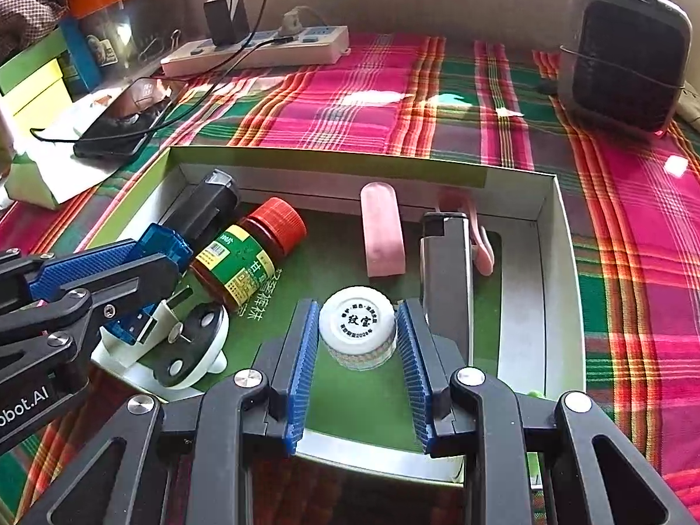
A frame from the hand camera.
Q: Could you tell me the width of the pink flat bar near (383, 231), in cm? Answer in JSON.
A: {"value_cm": 1.8}
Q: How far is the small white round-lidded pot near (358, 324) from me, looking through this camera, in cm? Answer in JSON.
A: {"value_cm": 11.9}
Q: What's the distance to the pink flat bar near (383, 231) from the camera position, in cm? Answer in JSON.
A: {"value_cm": 16.6}
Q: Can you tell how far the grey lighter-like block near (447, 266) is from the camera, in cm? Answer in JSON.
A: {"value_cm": 14.7}
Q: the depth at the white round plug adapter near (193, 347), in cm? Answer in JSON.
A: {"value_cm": 13.1}
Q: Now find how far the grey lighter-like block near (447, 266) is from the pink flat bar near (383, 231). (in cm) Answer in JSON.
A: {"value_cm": 3.5}
